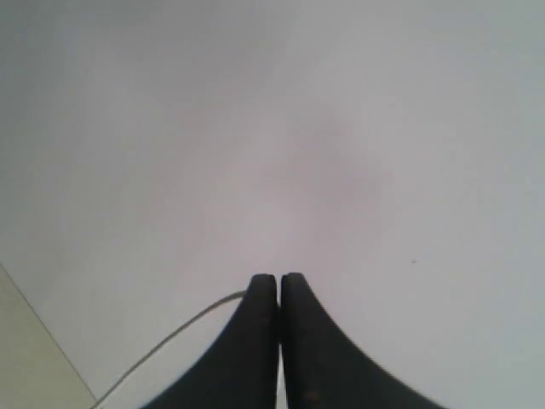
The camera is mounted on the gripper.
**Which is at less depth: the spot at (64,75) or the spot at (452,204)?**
the spot at (452,204)

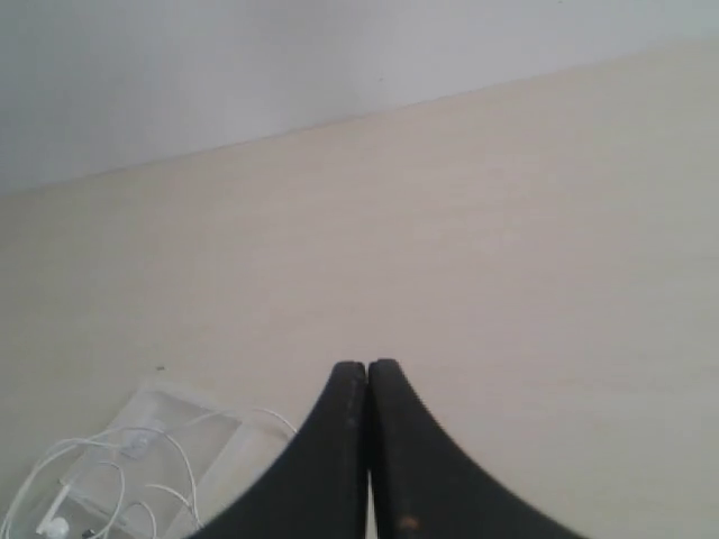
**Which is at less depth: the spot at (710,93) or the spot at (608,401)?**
the spot at (608,401)

